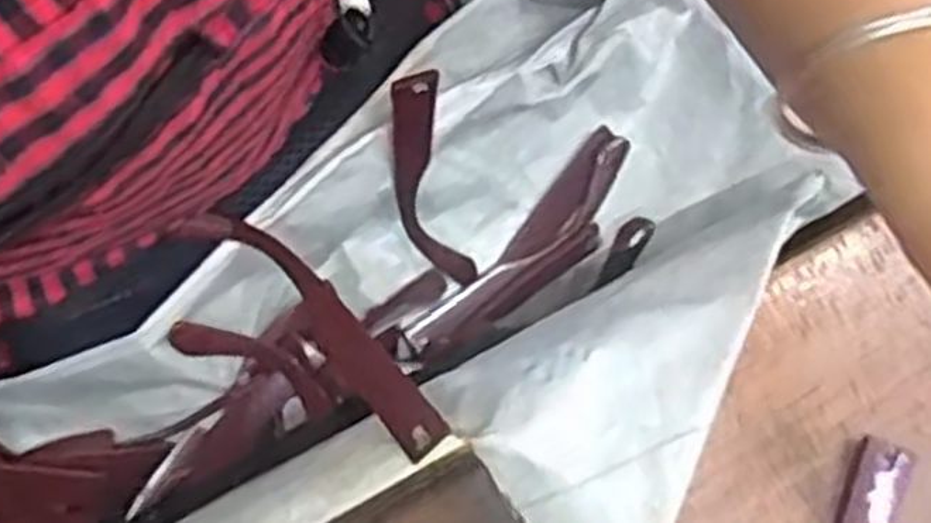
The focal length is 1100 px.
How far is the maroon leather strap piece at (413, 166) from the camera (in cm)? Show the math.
Edges: (421, 71), (462, 286)
Actual size ≈ 9.8 cm
Size in the image = sqrt((462 - 421)^2 + (286 - 71)^2) = 219 px
Distance from the camera = focal length * actual size / size in the image = 1100 * 9.8 / 219 = 49.2 cm
